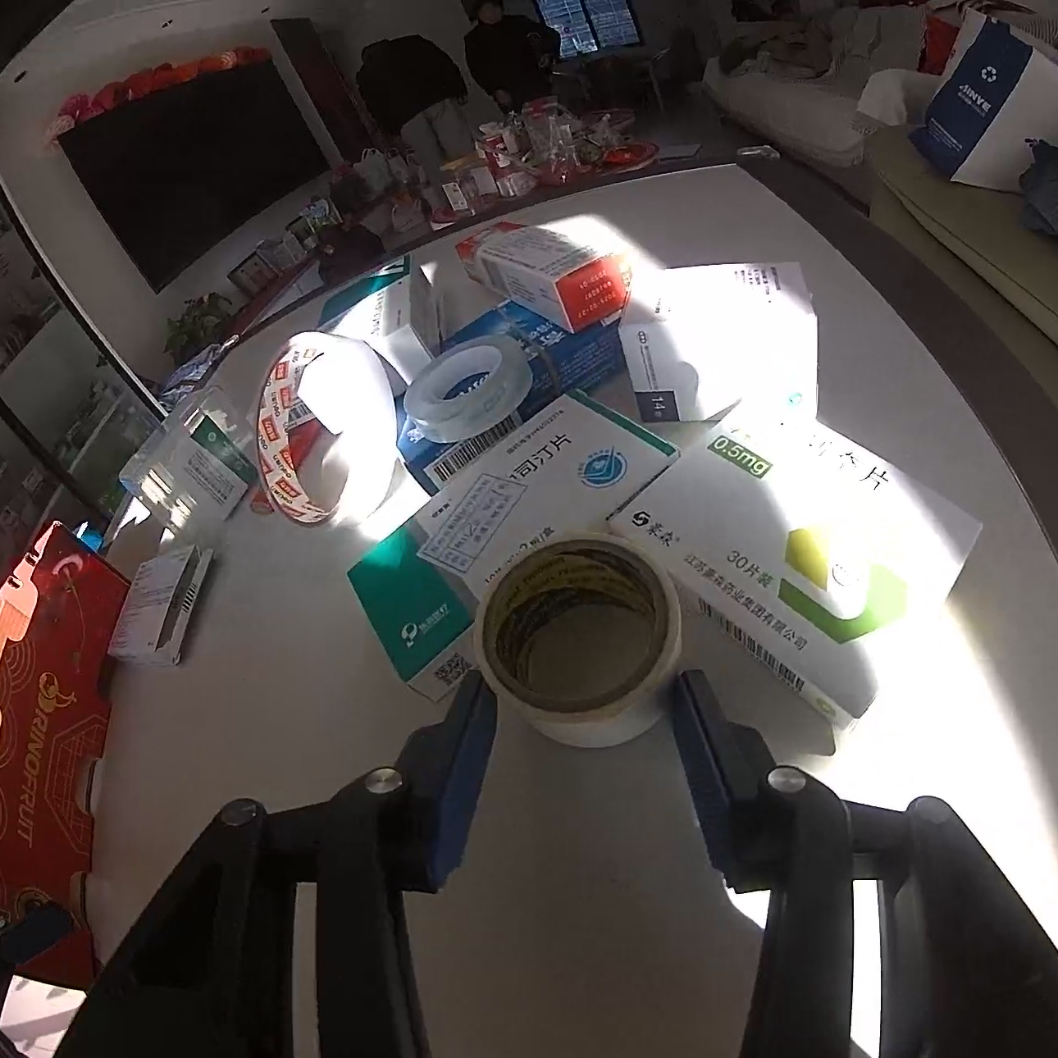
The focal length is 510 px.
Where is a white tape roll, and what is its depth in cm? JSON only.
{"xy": [579, 631], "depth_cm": 13.0}
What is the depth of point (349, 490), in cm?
20.3
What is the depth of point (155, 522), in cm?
29.0
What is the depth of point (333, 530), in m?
0.20
